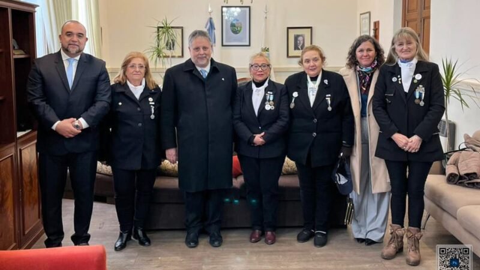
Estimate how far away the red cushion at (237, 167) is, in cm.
419.5
